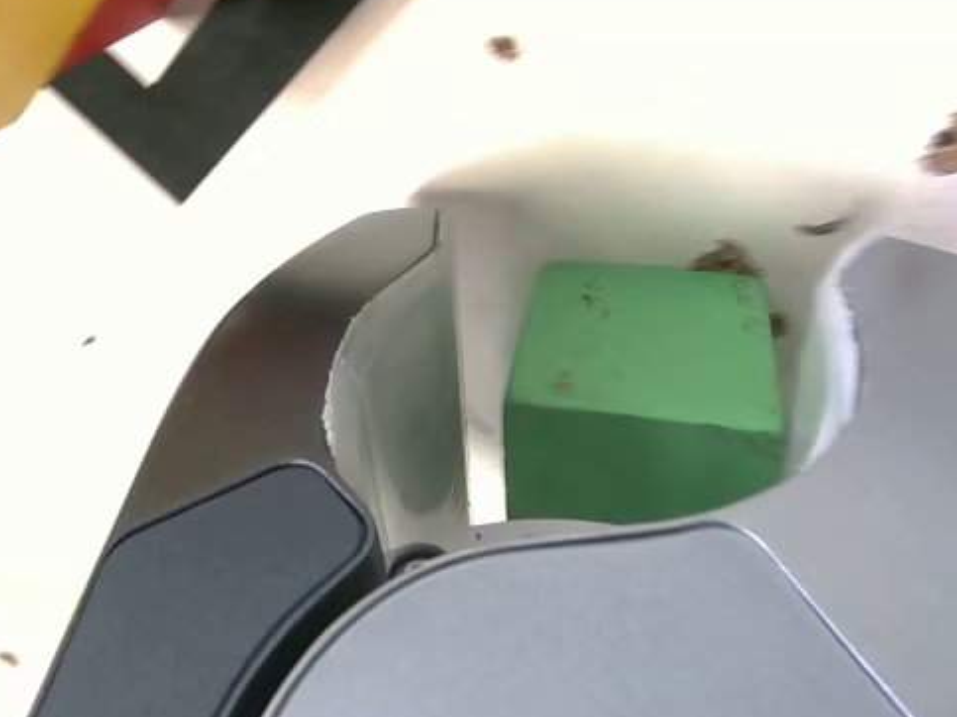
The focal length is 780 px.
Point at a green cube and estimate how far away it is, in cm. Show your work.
Pixel: (642, 405)
Edges: (508, 393), (777, 393)
Apparent size = 777 - 508 = 269 px
True size: about 3.8 cm
Depth = focal length * true size / apparent size = 780 * 3.8 / 269 = 11.0 cm
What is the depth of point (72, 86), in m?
0.149
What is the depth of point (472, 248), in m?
0.148
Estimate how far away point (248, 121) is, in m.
0.144
